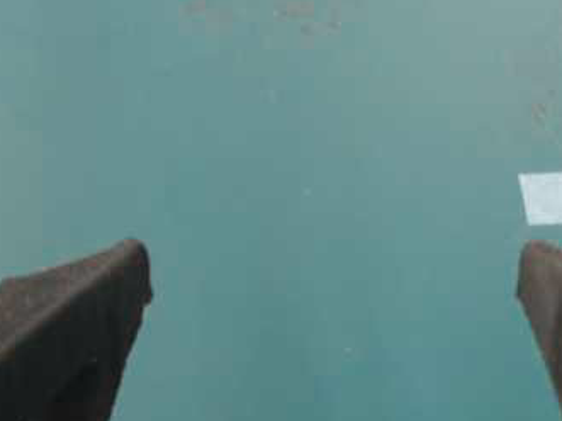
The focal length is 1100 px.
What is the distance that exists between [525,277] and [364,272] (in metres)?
0.145

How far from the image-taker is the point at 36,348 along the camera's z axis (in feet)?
0.365

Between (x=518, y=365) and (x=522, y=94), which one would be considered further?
(x=522, y=94)

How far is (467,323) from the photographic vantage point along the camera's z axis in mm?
288

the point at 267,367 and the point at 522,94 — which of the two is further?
the point at 522,94

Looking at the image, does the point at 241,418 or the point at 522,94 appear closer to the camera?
the point at 241,418

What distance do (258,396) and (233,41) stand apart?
0.405 feet

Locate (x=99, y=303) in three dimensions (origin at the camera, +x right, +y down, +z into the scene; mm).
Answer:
(-22, 11, 132)

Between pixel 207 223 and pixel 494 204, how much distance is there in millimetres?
81

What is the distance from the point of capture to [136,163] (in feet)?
1.036

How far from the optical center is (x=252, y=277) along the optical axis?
11.58 inches

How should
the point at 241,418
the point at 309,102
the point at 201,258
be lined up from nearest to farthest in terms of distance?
the point at 241,418, the point at 201,258, the point at 309,102

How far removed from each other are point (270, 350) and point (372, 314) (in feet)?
0.095

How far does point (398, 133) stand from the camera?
0.326 meters

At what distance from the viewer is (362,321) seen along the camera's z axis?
28.7 cm

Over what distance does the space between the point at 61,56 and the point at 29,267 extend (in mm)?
77

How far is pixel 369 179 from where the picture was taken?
1.034 ft

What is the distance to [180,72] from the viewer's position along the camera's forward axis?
1.108 feet

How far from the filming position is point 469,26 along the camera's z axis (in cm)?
35.4

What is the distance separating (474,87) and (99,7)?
121 mm

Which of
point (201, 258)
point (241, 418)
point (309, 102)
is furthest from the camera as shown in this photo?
point (309, 102)

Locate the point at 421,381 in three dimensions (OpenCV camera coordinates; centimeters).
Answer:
(3.6, 4.3, 27.7)

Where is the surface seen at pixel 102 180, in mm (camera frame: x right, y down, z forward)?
(-50, -8, 312)
